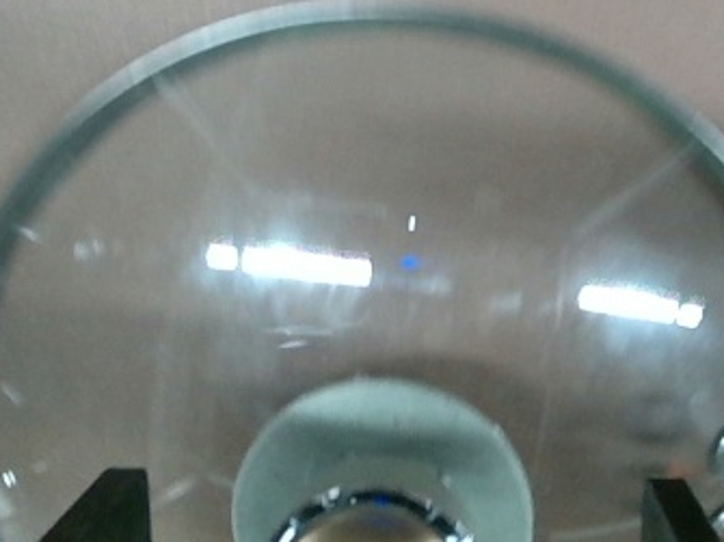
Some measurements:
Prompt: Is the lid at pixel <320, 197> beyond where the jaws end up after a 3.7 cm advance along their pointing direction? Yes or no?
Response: yes

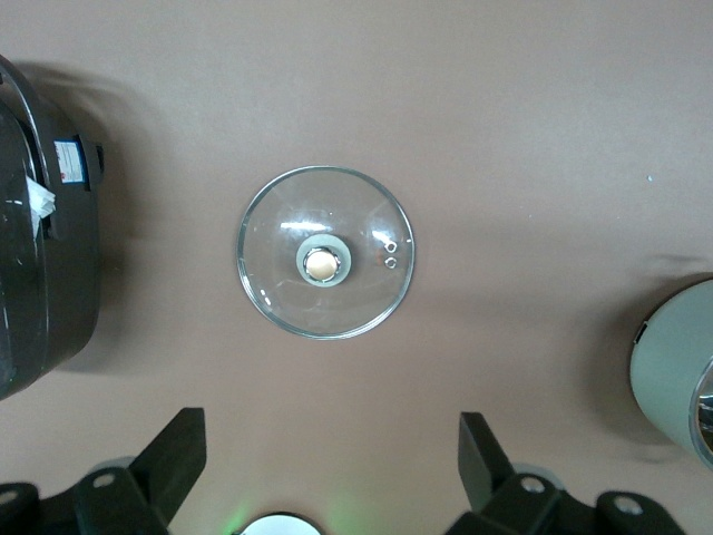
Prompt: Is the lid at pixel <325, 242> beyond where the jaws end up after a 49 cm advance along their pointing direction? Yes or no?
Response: no

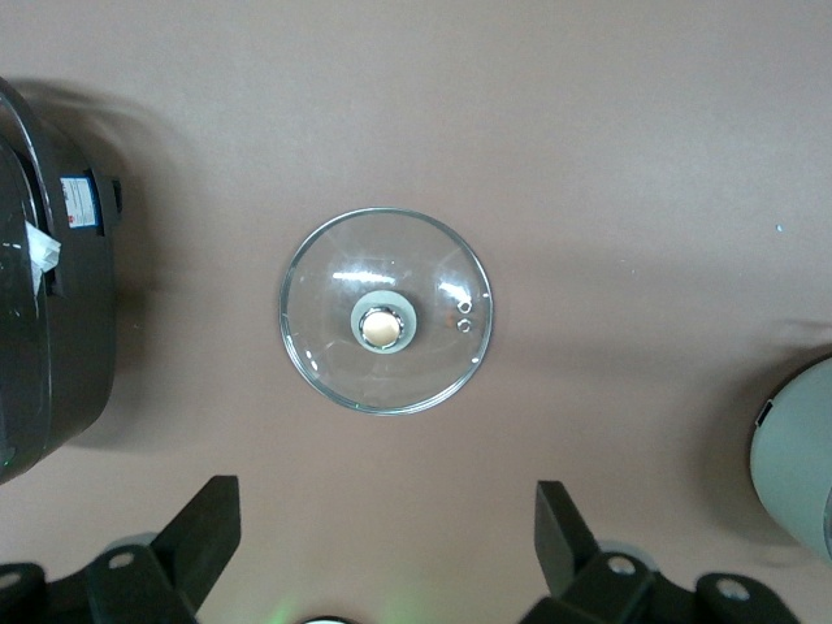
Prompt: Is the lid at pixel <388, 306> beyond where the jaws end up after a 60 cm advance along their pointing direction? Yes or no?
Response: no

